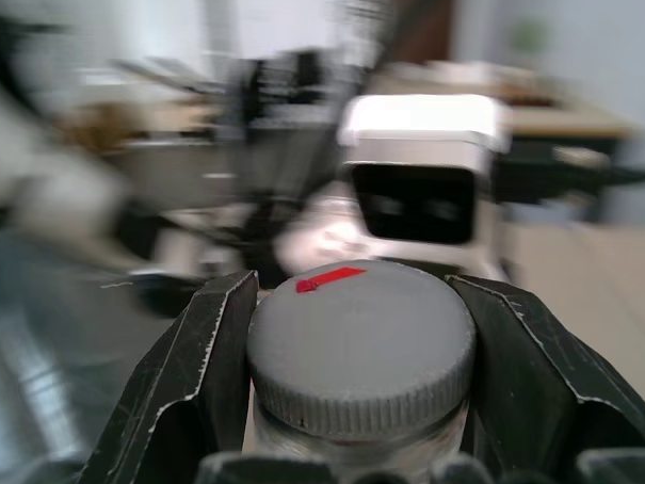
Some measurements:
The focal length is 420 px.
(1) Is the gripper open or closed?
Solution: It's partly open, with its fingers on either side of a lidded container.
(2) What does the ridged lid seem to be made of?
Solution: It seems to be made of plastic.
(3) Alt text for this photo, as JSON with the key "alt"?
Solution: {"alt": "A container with a round grey lid marked in red, between two black gripper fingers, with a blurred robot workspace behind."}
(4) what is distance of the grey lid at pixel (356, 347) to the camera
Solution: 7.8 centimeters.
